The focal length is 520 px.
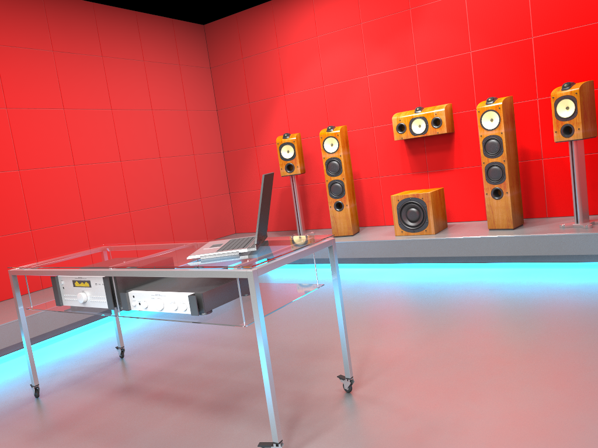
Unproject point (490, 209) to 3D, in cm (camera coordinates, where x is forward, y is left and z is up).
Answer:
(416, -154, 12)

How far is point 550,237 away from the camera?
370cm

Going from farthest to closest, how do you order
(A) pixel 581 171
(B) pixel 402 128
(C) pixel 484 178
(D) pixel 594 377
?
1. (B) pixel 402 128
2. (C) pixel 484 178
3. (A) pixel 581 171
4. (D) pixel 594 377

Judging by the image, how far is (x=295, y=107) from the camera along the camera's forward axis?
5597mm

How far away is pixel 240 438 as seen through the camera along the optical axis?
6.43 ft

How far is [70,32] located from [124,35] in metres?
0.60

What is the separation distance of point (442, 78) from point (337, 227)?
5.46 feet

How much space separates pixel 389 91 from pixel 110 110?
8.80ft

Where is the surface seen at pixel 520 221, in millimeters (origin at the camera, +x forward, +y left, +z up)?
(4173, -1786, 21)

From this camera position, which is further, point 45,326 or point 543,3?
point 543,3

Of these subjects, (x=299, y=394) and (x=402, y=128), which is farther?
(x=402, y=128)

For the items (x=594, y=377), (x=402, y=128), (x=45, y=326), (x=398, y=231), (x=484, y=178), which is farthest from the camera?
(x=402, y=128)

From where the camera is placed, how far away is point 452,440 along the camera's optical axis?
1.76 m

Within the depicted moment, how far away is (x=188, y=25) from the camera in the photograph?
5.88m

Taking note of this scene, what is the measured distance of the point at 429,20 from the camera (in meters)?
4.66

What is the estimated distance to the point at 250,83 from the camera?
19.2 ft

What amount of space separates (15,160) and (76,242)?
85 cm

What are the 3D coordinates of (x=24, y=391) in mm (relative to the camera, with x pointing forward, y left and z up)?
(2757, 1463, -894)

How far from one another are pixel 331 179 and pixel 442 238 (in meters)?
1.24

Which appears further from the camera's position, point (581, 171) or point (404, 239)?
point (404, 239)

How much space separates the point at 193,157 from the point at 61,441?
13.3 ft

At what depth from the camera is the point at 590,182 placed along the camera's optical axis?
13.8 ft

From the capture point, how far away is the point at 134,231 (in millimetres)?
5126
